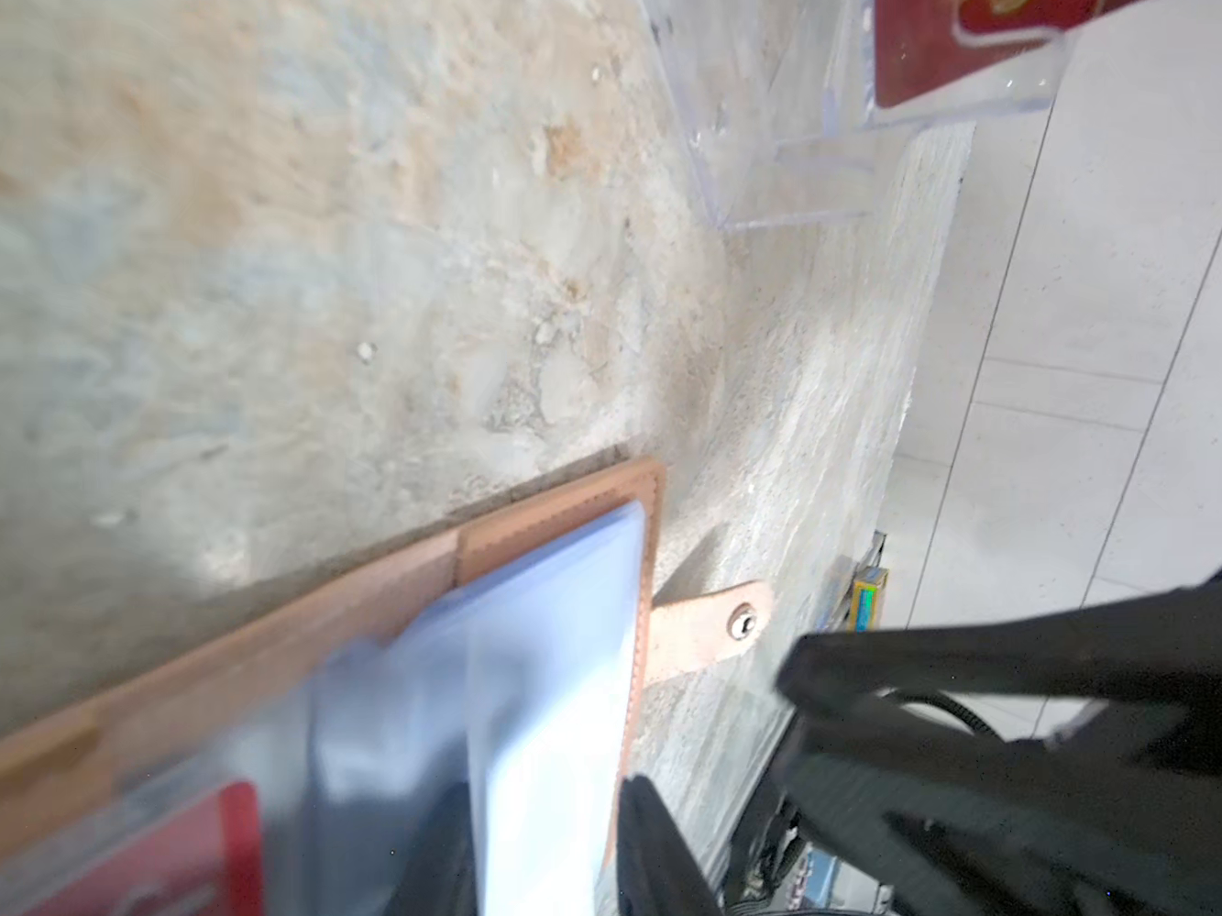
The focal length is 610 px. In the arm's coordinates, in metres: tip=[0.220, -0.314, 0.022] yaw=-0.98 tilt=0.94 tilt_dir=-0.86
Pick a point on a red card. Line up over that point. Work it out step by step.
Red card: pixel (161, 910)
Going straight down, the gripper lands at: (499, 784)
Error right in the picture ≈ -0.046 m
Error up in the picture ≈ 0.026 m (measured parallel to the ground, though from here the point appears below the landing spot)
Picture right, in the arm's axes = (cos(yaw), sin(yaw)) = (cos(-0.98), sin(-0.98)) = (0.557, -0.830)
Picture up, in the arm's axes = (-sin(yaw), cos(yaw)) = (0.830, 0.557)
Move = error right × picture right + error up × picture up = -0.046 × (0.557, -0.830) + 0.026 × (0.830, 0.557) = (-0.004, 0.053) m
Target = tip + move = (0.220, -0.314) + (-0.004, 0.053) = (0.216, -0.261) m
Length of the move = √((-0.004)² + 0.053²) = 0.053 m
Lined up to begin with (within 0.02 m)? 0.053 ≥ 0.02, so no
